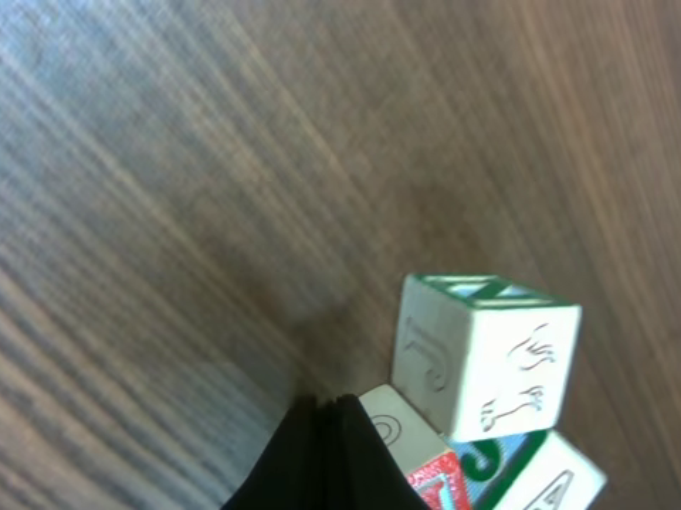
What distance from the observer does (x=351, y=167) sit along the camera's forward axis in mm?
106

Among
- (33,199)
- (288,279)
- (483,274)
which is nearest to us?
(33,199)

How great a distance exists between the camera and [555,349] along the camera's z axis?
0.101 meters

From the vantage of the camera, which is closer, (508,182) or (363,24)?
(363,24)

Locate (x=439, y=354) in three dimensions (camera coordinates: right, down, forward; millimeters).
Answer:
(22, 22, 102)

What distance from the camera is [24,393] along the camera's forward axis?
0.298 ft

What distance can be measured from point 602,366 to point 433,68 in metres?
0.115

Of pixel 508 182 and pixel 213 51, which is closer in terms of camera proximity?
pixel 213 51

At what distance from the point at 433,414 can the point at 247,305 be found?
0.048m

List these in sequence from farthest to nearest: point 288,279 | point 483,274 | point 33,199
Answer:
point 483,274 → point 288,279 → point 33,199

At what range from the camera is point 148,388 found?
10.0 centimetres

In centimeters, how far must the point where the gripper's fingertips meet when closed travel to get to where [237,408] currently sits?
2.6

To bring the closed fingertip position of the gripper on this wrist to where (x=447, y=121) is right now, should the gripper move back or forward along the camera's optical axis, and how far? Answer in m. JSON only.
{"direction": "forward", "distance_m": 0.018}

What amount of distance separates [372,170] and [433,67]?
1.12 inches

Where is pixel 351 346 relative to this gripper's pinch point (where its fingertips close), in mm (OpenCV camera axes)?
(6, -11, 22)

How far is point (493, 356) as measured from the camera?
0.095 meters

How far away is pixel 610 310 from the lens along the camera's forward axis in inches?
5.95

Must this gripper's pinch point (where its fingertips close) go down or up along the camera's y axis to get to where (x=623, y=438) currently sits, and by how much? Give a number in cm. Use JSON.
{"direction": "down", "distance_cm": 3.4}

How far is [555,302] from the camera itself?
102 mm

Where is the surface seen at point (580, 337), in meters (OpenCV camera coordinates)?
(0.077, 0.027, 0.149)

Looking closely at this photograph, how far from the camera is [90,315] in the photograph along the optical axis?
9.2 cm

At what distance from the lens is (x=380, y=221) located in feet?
0.368

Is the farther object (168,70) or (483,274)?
(483,274)

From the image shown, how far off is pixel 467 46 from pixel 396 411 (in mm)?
90

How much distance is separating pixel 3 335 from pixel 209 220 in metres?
0.045

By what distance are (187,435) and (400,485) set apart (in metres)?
0.065

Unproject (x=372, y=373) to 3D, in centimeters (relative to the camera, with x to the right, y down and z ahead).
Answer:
(0.8, 3.1, 12.1)
